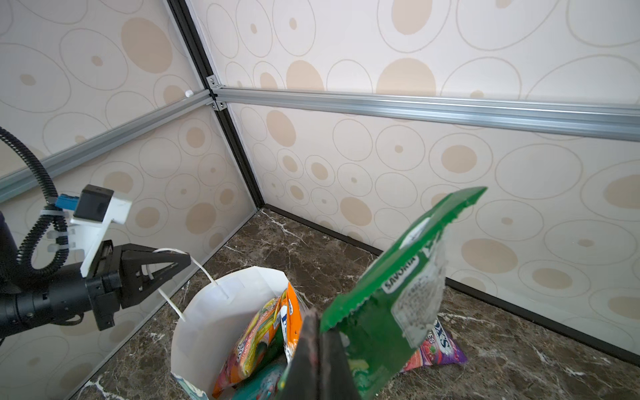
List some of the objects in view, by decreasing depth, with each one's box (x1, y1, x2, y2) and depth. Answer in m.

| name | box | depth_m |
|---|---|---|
| purple candy bag | [401, 319, 467, 372] | 0.463 |
| orange snack bag | [279, 283, 307, 363] | 0.351 |
| orange snack bag | [212, 296, 282, 398] | 0.313 |

